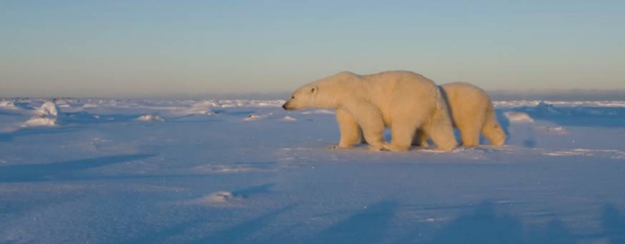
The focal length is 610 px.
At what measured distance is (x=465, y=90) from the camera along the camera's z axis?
1163 centimetres

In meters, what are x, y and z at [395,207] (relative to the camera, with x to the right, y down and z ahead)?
(0.67, 0.70, 4.95)

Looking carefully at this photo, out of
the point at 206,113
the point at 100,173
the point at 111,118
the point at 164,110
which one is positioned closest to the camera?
the point at 100,173

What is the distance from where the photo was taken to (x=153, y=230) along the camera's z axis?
4.06 meters

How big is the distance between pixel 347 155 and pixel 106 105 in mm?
26507

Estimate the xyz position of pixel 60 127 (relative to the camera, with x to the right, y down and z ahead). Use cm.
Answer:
(-609, 13, 1486)

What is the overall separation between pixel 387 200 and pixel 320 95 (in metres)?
5.94

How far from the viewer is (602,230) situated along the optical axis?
410cm

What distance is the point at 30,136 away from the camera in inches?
480

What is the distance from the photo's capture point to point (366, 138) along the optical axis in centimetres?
1062

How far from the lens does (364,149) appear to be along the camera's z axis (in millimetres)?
10597

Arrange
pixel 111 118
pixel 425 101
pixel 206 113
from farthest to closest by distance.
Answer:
1. pixel 206 113
2. pixel 111 118
3. pixel 425 101

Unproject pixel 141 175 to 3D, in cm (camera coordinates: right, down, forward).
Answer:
(-189, 60, 681)

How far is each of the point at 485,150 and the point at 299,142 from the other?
3.62m

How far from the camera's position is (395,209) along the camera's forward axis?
4.88 m

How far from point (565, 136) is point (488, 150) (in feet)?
15.4

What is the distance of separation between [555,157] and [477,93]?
2833mm

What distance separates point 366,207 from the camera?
16.2 ft

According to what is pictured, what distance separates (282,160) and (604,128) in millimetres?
12847

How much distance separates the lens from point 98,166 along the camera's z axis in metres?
7.65

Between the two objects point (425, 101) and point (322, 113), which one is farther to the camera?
point (322, 113)

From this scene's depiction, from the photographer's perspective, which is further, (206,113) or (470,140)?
(206,113)

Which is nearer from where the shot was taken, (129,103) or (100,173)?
(100,173)
